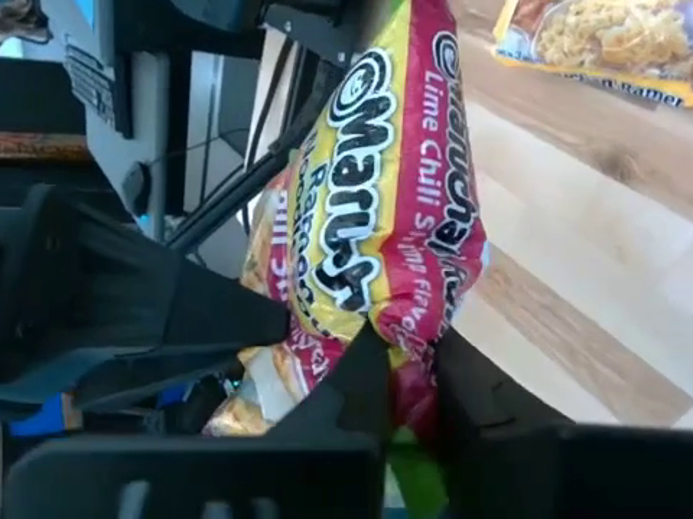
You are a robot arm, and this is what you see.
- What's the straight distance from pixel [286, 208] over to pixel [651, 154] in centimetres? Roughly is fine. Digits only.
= 25
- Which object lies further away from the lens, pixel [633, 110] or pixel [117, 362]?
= pixel [633, 110]
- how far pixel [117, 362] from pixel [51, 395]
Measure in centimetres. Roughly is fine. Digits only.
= 2
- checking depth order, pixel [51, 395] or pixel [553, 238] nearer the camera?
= pixel [51, 395]
